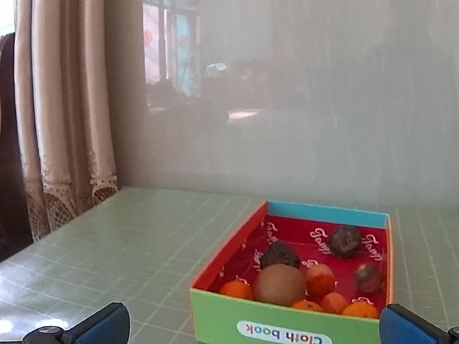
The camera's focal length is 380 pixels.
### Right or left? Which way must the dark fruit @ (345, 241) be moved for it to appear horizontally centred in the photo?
left

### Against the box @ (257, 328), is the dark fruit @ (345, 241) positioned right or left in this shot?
right

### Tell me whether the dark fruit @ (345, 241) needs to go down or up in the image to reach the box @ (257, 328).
down

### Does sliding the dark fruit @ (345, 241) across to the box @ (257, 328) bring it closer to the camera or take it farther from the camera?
closer

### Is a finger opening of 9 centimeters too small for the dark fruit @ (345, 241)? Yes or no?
no

